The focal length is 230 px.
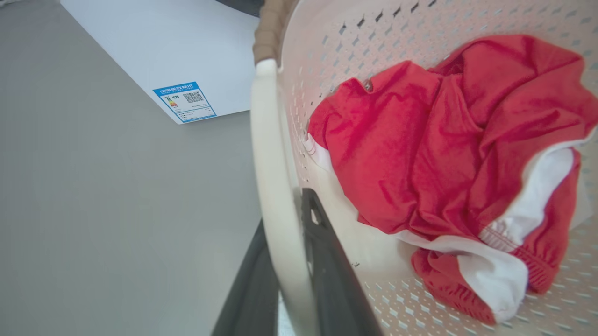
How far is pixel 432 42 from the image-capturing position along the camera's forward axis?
0.18 meters

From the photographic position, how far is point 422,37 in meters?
0.17

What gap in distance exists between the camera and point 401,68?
189 mm

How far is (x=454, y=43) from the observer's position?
18.1 cm
